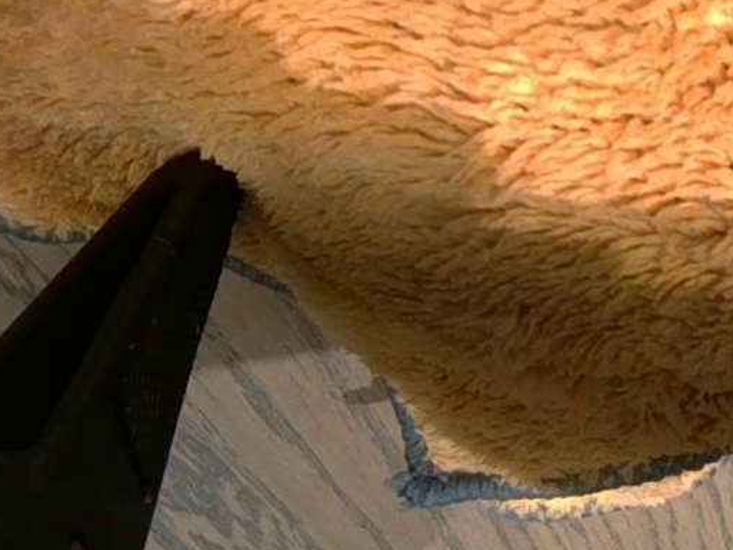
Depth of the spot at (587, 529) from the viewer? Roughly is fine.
Depth: 209 millimetres.

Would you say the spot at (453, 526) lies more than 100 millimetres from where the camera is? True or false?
True.

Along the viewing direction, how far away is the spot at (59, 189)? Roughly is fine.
The spot at (59, 189) sits about 116 millimetres away.

